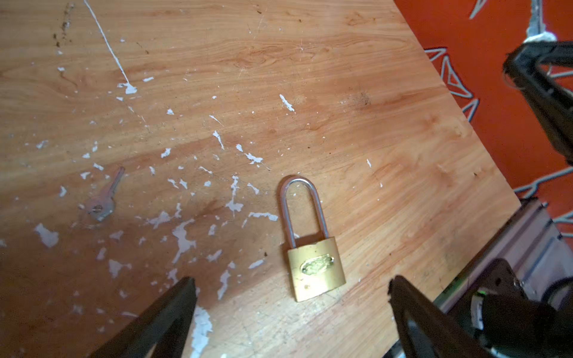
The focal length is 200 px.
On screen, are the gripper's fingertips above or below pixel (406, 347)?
Above.
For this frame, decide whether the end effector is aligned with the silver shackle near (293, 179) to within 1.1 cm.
no
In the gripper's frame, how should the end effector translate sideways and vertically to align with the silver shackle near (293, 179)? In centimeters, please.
0.5 cm to the right; 2.6 cm down.
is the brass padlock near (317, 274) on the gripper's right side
yes
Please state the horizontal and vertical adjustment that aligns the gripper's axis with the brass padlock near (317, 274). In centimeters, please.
2.8 cm to the right; 8.6 cm down.
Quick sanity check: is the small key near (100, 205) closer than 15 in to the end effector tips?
yes
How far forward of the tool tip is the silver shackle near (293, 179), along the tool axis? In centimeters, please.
14.6 cm.
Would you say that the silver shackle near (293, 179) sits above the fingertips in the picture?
Yes.
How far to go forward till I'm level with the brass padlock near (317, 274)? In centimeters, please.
7.4 cm.
